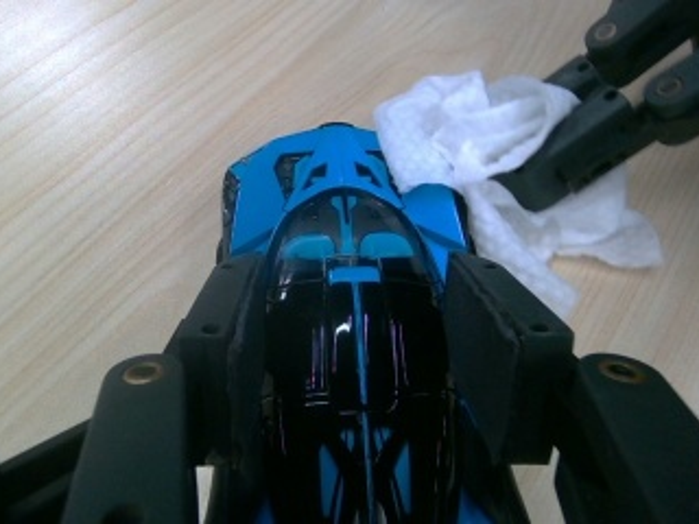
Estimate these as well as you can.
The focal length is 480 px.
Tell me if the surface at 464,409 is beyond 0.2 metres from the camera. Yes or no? No.
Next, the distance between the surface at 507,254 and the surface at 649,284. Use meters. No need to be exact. 0.05
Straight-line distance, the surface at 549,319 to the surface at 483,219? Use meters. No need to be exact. 0.07
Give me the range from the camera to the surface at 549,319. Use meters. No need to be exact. 0.07
